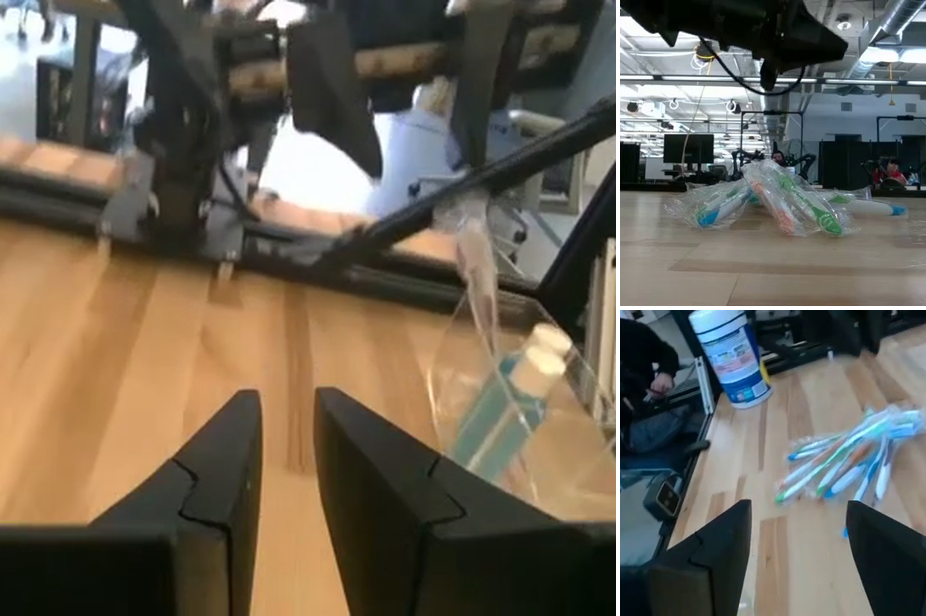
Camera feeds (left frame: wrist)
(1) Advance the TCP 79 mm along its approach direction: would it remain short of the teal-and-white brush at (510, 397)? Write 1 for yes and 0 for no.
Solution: 1
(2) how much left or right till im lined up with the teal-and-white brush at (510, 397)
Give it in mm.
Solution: The lateral offset of the teal-and-white brush at (510, 397) from the gripper fingertips is 140 mm to the right.
